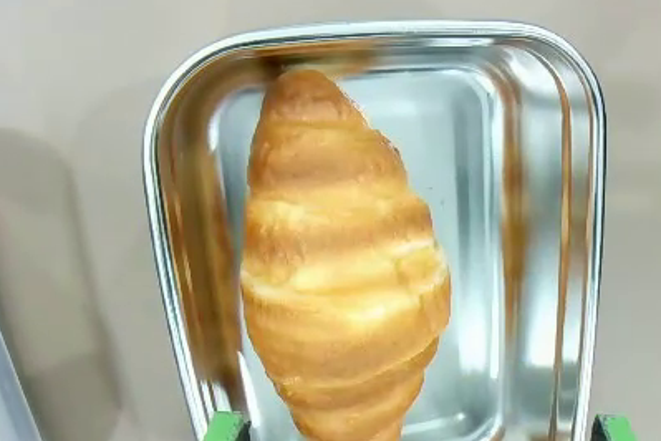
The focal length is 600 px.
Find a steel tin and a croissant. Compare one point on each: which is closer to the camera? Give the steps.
Steel tin: at (550, 347), depth ≈ 20.7 cm
Croissant: at (340, 292), depth ≈ 17.1 cm
Depths: 17.1 < 20.7
Closer: croissant
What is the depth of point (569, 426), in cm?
20.2
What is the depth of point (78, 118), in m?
0.18
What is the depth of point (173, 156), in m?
0.15
